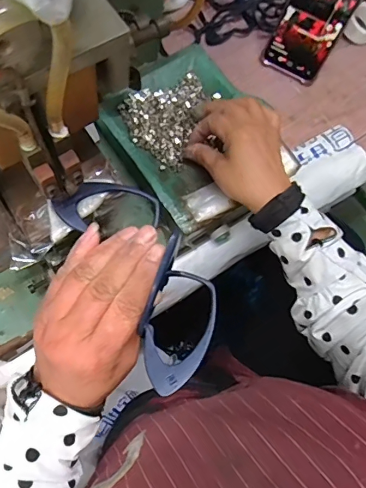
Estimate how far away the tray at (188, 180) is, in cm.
46.6
